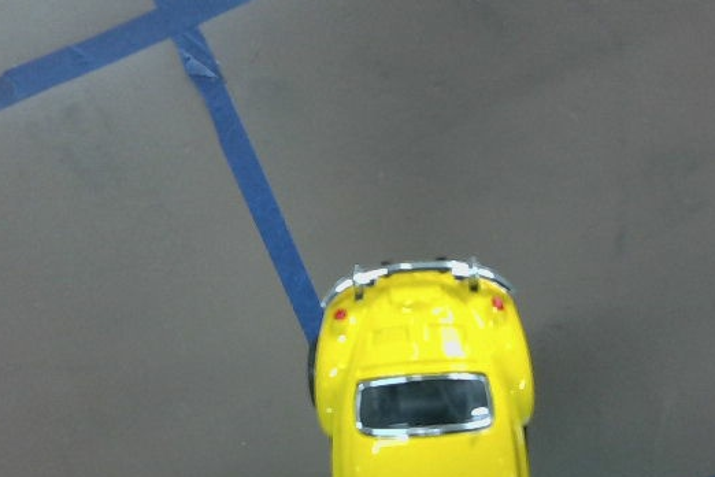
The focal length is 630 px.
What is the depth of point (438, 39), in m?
0.22
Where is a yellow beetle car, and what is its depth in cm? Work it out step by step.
Position in the image: (422, 372)
Edges: (332, 443), (524, 441)
Size in pixels = √((524 - 332)² + (443 - 441)²) = 192 px
Actual size ≈ 3.9 cm
Distance from the camera = focal length × actual size / size in pixels = 630 × 3.9 / 192 = 12.8 cm
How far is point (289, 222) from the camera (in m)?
0.23
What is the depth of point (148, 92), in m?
0.22
